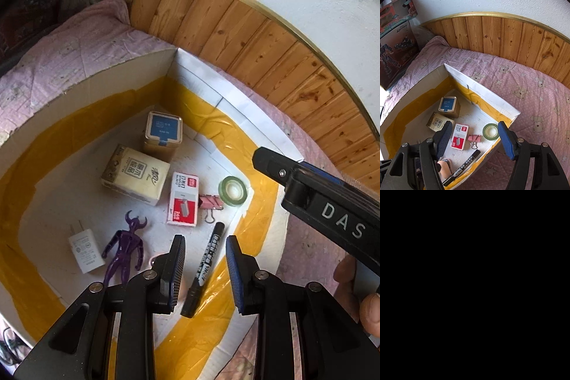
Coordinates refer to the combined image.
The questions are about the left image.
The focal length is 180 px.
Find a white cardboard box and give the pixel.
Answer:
(235, 96)

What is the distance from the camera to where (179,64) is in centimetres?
19.5

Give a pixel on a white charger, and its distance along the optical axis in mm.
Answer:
(85, 251), 159 mm

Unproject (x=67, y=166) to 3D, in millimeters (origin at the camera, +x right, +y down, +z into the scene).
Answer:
(-151, -29, 183)

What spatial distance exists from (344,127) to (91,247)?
0.664 metres

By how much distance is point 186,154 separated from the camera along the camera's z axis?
274 mm

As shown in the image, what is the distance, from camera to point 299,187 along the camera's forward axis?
2.57 inches

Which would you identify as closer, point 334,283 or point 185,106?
point 185,106

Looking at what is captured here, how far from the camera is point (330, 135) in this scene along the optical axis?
1.411 ft

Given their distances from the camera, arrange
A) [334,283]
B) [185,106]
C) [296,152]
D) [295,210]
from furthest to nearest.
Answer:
1. [334,283]
2. [185,106]
3. [296,152]
4. [295,210]

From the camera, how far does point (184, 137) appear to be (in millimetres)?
283

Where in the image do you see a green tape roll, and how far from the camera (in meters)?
(233, 192), 0.277 meters

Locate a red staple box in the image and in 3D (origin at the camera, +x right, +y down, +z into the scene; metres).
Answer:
(184, 198), at (-0.007, 0.012, 0.230)

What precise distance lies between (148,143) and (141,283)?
6.73 inches

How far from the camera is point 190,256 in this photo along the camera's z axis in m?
0.222

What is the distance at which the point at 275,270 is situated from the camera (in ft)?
0.394

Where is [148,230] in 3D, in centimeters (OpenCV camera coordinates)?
(-5.1, 4.9, 21.5)

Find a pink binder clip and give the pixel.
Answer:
(210,203)

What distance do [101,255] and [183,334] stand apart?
12.1 cm

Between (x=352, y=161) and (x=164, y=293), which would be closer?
(x=164, y=293)

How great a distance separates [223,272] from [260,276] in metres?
0.121

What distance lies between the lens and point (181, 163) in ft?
0.869

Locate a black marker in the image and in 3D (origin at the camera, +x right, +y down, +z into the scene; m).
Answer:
(205, 267), at (0.017, 0.093, 0.200)
